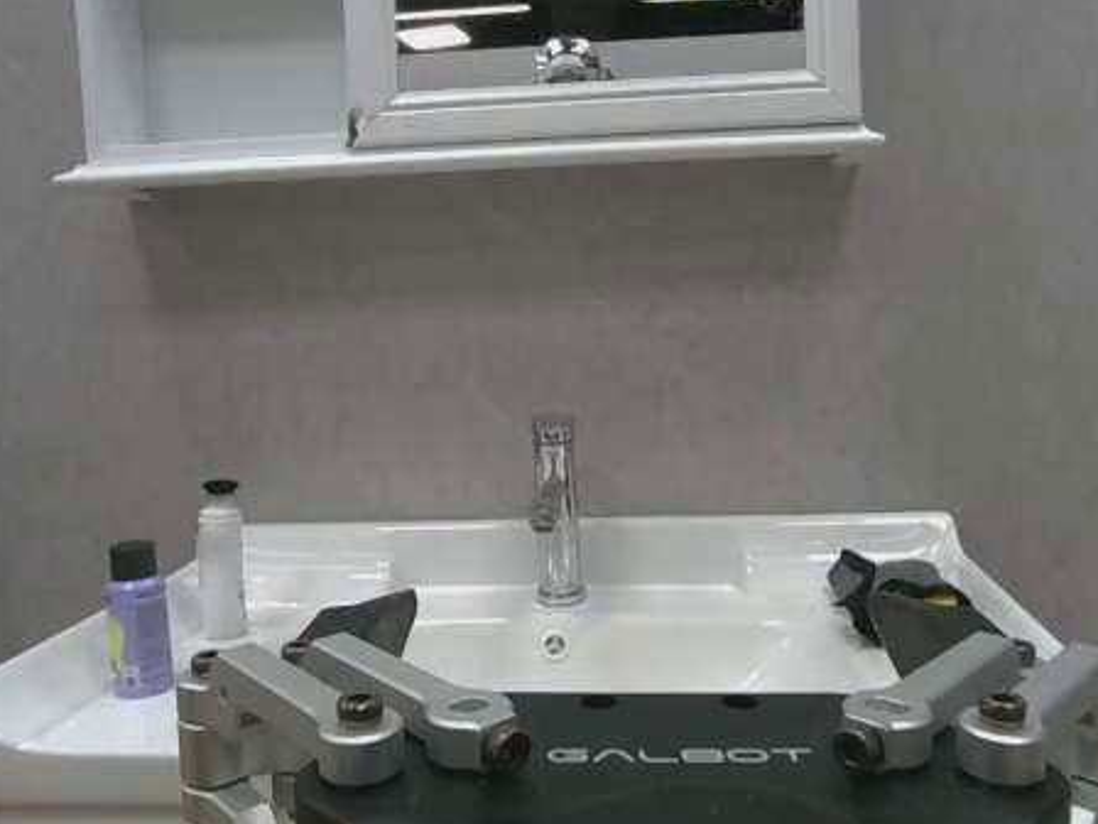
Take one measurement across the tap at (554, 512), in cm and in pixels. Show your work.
Real size ≈ 19.1 cm
Edges: (549, 418), (560, 604)
Apparent size = √((560 - 549)² + (604 - 418)²) = 186 px
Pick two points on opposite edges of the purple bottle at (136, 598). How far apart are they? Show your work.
Real size ≈ 12.4 cm
Edges: (133, 540), (143, 697)
Apparent size = √((143 - 133)² + (697 - 540)²) = 157 px
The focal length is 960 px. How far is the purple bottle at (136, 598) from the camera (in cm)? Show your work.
Distance = focal length × real size / apparent size = 960 × 12.4 / 157 = 75.8 cm
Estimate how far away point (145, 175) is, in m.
0.92
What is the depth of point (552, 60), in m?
0.93
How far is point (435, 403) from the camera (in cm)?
103.6
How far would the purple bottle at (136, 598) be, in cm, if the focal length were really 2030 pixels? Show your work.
Distance = focal length × real size / apparent size = 2030 × 12.4 / 157 = 160.3 cm
